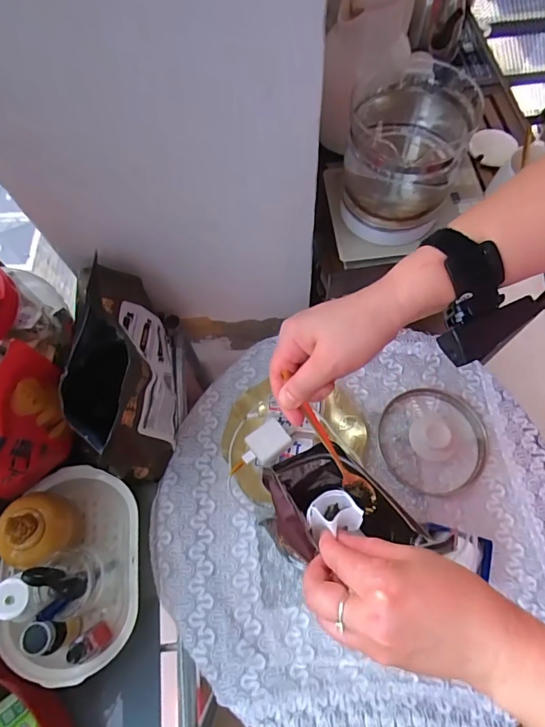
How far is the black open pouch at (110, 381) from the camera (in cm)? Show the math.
Endpoints: (116, 270), (116, 475)
Real size ≈ 28.5 cm
Apparent size = 475 - 270 = 205 px
Focal length ≈ 430 px
Depth = focal length × real size / apparent size = 430 × 28.5 / 205 = 59.8 cm
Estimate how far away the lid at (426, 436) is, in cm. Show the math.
Endpoints: (377, 441), (488, 441)
Real size ≈ 15.8 cm
Apparent size = 488 - 377 = 111 px
Depth = focal length × real size / apparent size = 430 × 15.8 / 111 = 61.2 cm
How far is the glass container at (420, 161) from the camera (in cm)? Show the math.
Endpoints: (438, 60), (358, 237)
Real size ≈ 26.1 cm
Apparent size = √((438 - 358)² + (237 - 60)²) = 194 px
Depth = focal length × real size / apparent size = 430 × 26.1 / 194 = 57.9 cm
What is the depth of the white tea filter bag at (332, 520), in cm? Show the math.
Endpoints: (308, 528), (364, 512)
Real size ≈ 4.5 cm
Apparent size = √((364 - 308)² + (528 - 512)²) = 58 px
Depth = focal length × real size / apparent size = 430 × 4.5 / 58 = 33.4 cm
